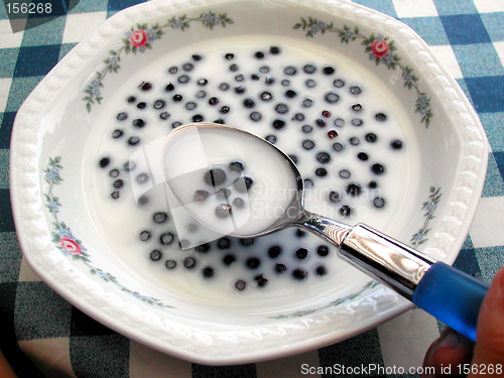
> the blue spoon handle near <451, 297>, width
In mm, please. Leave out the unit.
19
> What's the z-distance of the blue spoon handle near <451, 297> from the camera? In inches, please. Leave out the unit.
8.0
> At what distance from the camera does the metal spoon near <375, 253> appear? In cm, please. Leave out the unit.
22.6
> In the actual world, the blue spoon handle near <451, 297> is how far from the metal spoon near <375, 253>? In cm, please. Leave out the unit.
3.5
